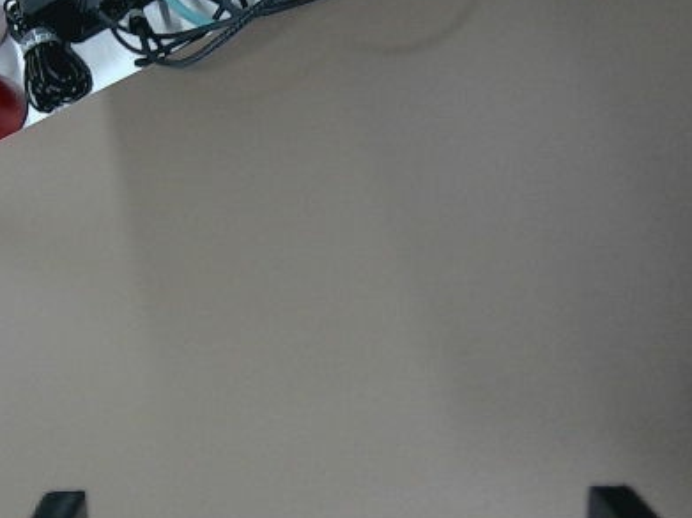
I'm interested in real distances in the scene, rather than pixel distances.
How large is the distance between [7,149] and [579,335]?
1.291 ft

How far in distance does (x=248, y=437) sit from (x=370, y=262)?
0.11 m

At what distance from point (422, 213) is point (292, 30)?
5.73 inches

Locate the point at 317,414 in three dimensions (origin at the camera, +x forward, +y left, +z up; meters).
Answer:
(0.400, 0.014, -0.074)

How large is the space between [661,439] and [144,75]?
359mm

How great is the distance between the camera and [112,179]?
501 millimetres

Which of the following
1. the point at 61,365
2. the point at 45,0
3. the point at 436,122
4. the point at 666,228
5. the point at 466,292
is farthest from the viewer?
the point at 45,0

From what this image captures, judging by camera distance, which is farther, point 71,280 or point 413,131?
point 71,280

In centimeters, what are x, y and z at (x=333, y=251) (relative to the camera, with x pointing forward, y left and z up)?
(42.3, 0.6, 0.4)

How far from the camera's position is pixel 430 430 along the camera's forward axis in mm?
375

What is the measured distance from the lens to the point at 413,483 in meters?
0.37

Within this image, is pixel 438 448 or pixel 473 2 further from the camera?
pixel 473 2

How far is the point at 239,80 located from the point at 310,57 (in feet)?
0.15

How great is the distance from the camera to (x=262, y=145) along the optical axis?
461 millimetres

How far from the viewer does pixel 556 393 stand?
358 millimetres

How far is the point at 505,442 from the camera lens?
36.1 centimetres

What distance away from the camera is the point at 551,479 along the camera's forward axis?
13.75 inches

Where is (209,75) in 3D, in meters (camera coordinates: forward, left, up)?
(0.491, 0.083, 0.112)

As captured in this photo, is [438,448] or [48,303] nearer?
[438,448]

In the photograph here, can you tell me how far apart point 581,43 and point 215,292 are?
0.22 m

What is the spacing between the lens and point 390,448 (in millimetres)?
381

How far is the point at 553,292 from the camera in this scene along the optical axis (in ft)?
1.22

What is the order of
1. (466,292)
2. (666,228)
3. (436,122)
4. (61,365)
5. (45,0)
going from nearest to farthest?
(666,228) < (466,292) < (436,122) < (61,365) < (45,0)
